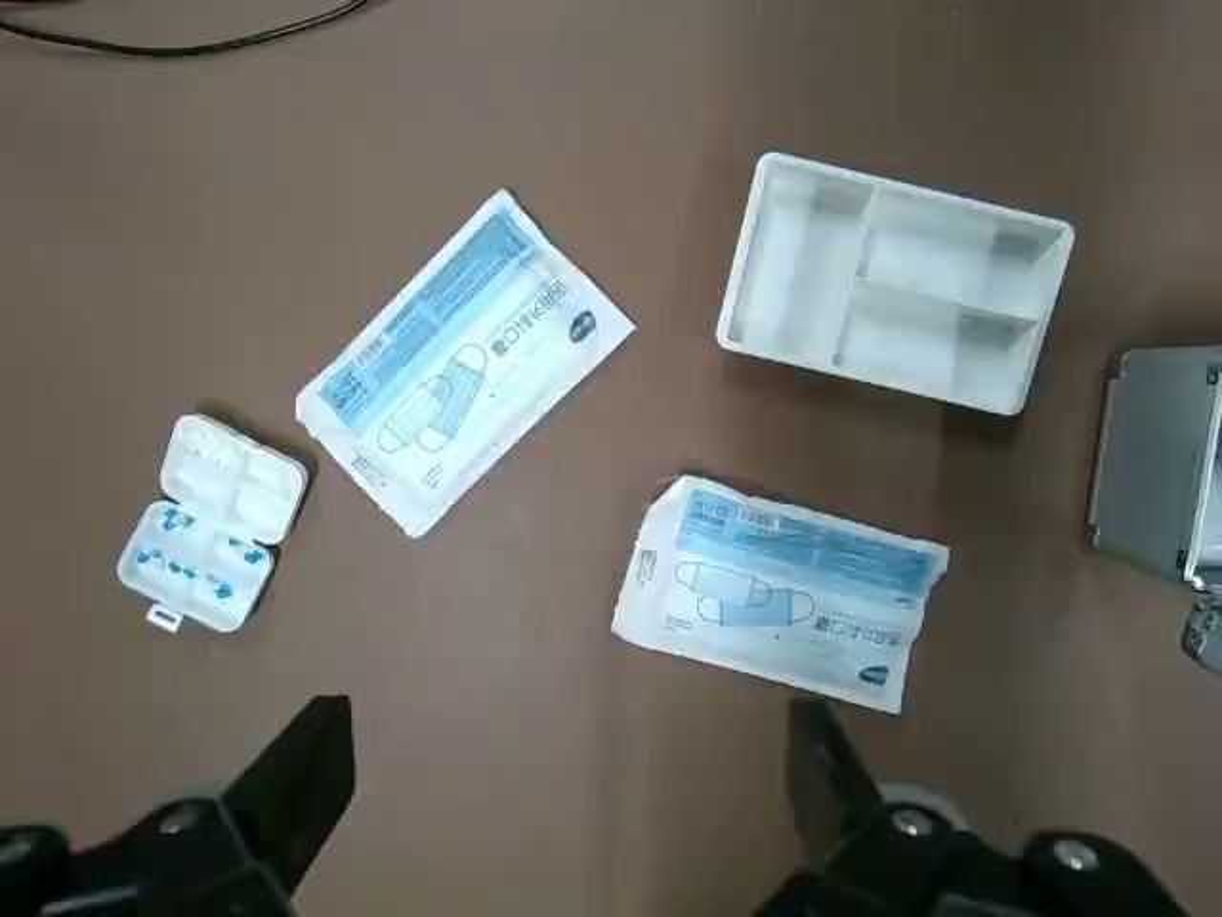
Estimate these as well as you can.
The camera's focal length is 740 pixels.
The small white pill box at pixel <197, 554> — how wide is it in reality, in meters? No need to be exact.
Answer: I'd say 0.11 meters.
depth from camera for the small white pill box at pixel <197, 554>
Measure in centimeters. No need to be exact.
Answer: Maybe 60 centimeters.
